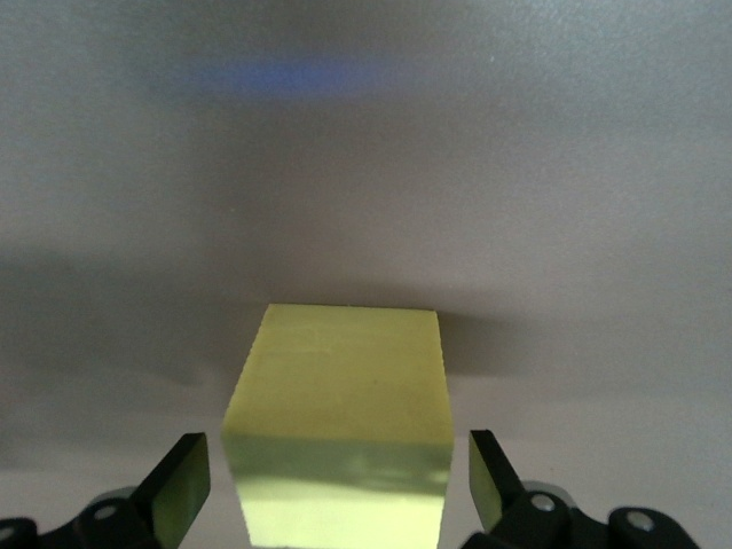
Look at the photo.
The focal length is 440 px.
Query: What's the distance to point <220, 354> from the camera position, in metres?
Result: Roughly 0.184 m from the viewpoint.
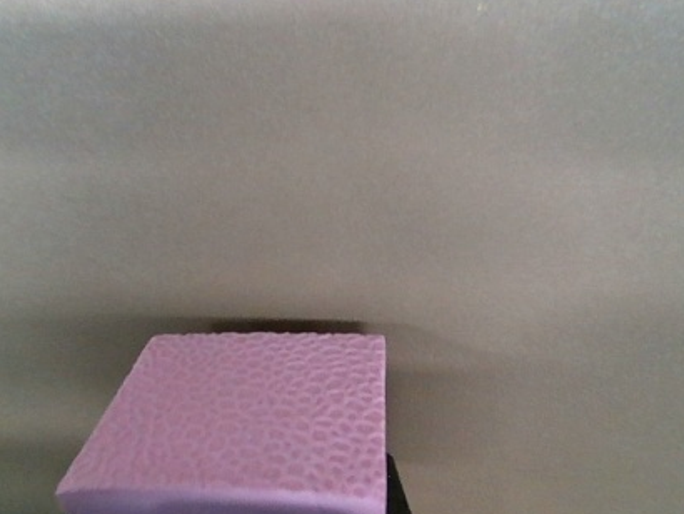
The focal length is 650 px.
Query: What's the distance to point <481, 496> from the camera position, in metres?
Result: Roughly 0.193 m from the viewpoint.
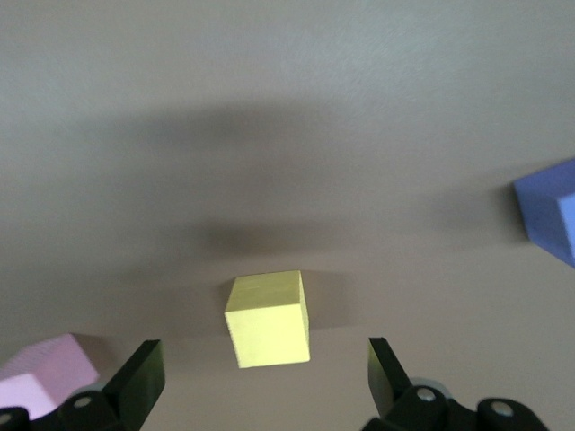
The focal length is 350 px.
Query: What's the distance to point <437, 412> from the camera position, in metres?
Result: Roughly 0.096 m from the viewpoint.
